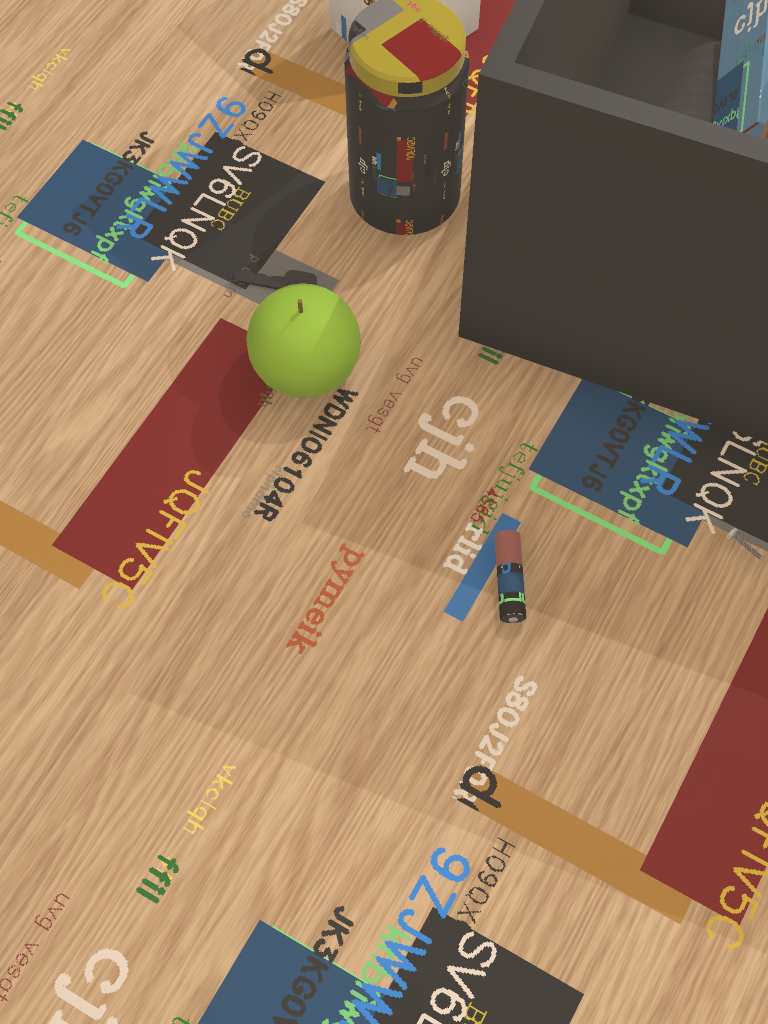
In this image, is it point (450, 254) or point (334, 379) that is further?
point (450, 254)

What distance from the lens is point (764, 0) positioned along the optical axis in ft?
2.58

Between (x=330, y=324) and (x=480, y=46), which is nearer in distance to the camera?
(x=330, y=324)

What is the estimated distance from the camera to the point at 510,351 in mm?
840

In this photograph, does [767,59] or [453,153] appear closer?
[767,59]

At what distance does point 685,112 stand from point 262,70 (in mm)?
289

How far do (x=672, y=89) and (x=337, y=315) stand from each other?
0.831ft

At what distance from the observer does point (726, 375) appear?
0.78 m

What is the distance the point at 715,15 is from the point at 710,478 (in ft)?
1.11

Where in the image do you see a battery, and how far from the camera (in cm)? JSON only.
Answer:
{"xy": [510, 576], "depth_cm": 76.4}

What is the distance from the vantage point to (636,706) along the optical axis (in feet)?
2.45

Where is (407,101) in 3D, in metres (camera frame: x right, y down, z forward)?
(0.013, -0.225, 0.772)

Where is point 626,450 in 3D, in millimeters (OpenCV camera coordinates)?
(140, -36, 814)

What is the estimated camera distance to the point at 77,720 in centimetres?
74.4

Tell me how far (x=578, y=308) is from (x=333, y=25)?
1.026ft

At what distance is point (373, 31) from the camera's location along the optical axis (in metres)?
0.77

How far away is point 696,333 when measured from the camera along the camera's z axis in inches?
29.66

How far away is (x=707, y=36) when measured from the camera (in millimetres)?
949
